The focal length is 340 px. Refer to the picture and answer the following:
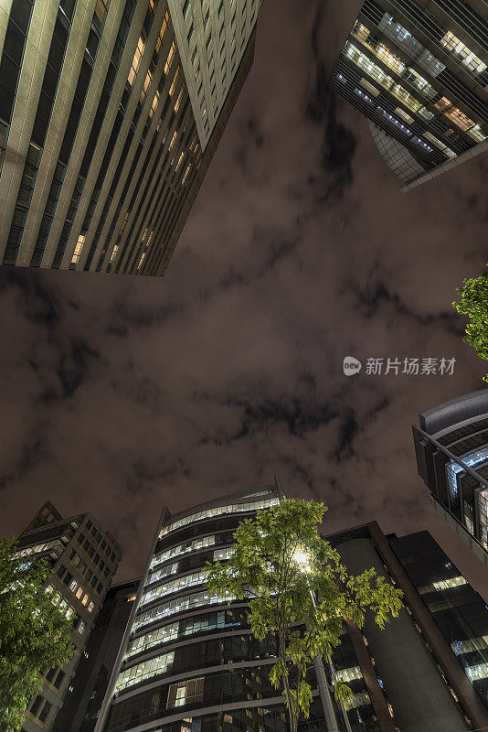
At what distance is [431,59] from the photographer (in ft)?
153

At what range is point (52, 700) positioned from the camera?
51.0 metres

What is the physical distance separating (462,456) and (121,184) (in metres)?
79.4

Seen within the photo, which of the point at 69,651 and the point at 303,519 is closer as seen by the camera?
the point at 303,519

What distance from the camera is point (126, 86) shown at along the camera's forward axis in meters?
30.6

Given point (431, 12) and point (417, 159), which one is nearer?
point (431, 12)

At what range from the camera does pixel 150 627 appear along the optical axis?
52312 millimetres

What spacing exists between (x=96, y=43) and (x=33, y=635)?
132 feet

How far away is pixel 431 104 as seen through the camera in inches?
2044

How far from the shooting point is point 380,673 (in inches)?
2453

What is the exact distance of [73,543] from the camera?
6675 centimetres

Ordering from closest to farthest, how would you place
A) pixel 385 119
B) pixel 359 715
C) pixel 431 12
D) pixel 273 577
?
pixel 273 577 < pixel 431 12 < pixel 359 715 < pixel 385 119

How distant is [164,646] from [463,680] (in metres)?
48.9

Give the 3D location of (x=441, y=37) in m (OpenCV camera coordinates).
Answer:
(25.20, -41.84, 43.62)

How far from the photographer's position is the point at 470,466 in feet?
225

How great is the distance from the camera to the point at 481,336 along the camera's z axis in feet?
56.4

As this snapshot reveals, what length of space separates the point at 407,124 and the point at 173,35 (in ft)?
149

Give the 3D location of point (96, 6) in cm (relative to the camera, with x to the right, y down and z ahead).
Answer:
(-1031, -2505, 2392)

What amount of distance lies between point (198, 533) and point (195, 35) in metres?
72.4

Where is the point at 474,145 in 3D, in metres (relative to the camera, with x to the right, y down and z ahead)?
(36.54, -34.81, 54.25)

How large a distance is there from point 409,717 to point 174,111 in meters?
94.9

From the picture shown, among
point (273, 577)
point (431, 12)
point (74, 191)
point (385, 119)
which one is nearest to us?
point (273, 577)

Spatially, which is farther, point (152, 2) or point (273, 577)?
point (152, 2)
